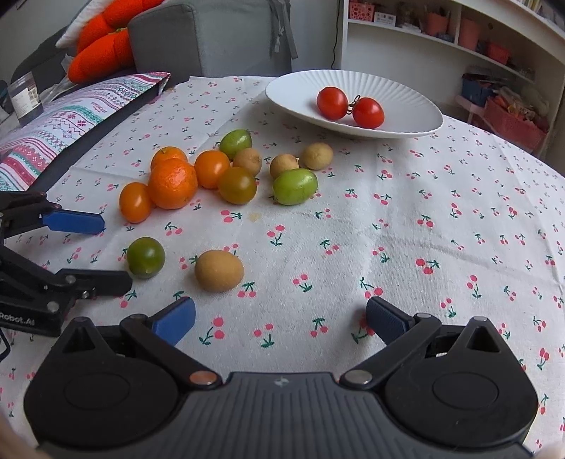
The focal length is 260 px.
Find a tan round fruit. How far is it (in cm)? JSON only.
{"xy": [218, 270], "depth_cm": 14.5}
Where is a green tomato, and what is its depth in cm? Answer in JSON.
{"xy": [295, 185], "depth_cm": 19.1}
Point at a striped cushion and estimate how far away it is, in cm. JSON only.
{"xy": [73, 107], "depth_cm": 29.3}
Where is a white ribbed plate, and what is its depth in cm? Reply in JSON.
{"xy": [410, 115], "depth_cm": 26.8}
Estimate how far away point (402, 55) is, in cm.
93.7
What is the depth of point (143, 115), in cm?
35.9
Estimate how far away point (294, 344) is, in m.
0.134
